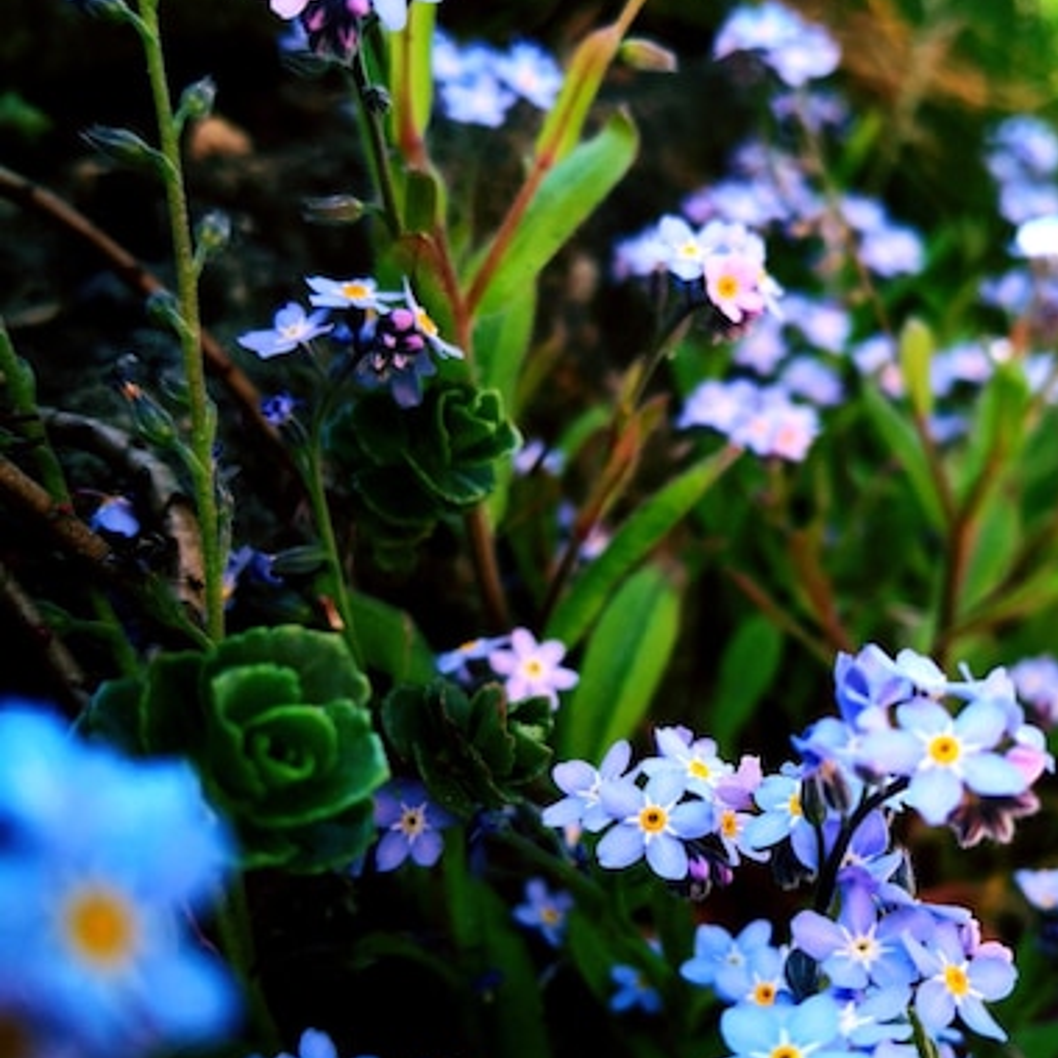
**The green leaf at (544, 246) is how far from the camera?
[A] 271 millimeters
[B] 65 millimeters
[C] 105 millimeters
[D] 168 millimeters**
[A] 271 millimeters

**Compute the norm of the vector from the green leaf at (544, 246) to the green stem at (179, 235).
[A] 164 millimeters
[B] 74 millimeters
[C] 244 millimeters
[D] 110 millimeters**
[B] 74 millimeters

